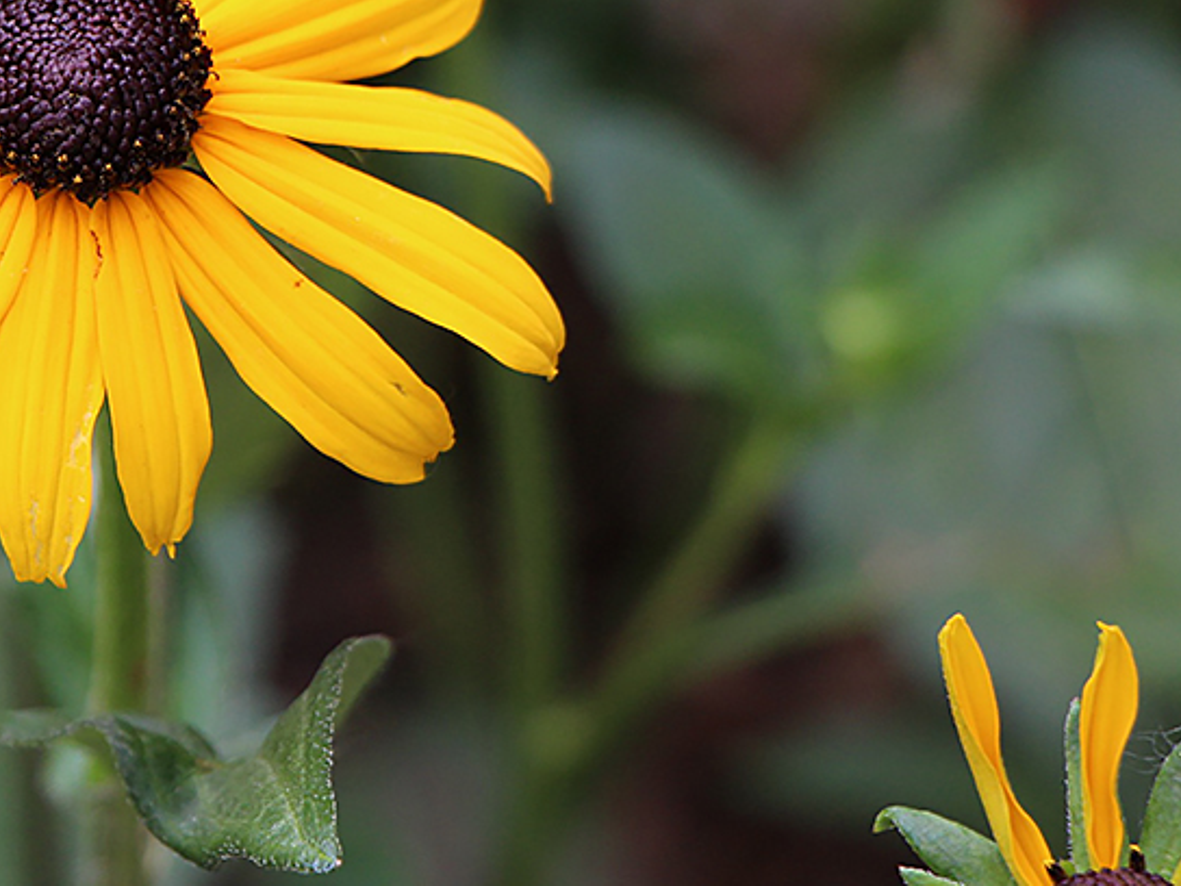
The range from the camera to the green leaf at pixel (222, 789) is 19 cm.
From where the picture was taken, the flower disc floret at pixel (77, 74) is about 19 cm away.
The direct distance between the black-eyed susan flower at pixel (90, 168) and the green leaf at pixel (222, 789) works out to 4 cm.
